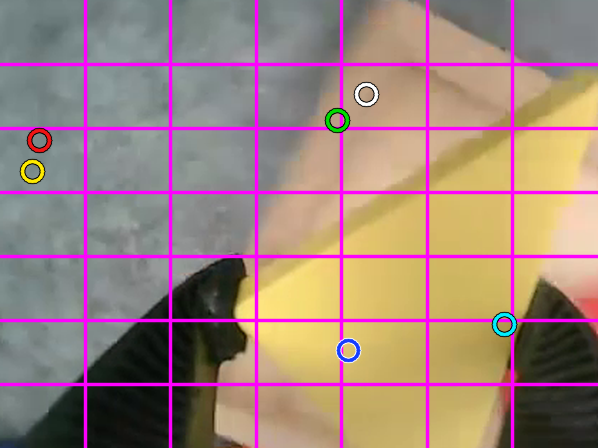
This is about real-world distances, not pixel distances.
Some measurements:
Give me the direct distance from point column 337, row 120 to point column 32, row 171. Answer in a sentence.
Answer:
That's roughly 7.3 cm.
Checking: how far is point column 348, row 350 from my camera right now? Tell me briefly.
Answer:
Roughly 11.5 cm from the viewpoint.
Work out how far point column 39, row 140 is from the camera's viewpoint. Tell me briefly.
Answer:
About 15.0 cm from the camera.
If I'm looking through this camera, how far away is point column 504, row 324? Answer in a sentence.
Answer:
The depth is 11.3 cm.
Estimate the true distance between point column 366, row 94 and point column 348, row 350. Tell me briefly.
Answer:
About 5.6 cm, straight-line.
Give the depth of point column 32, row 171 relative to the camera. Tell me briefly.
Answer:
Roughly 15.4 cm.
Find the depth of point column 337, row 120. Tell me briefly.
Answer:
14.2 cm from the camera.
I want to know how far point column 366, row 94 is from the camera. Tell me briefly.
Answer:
13.9 cm or so.
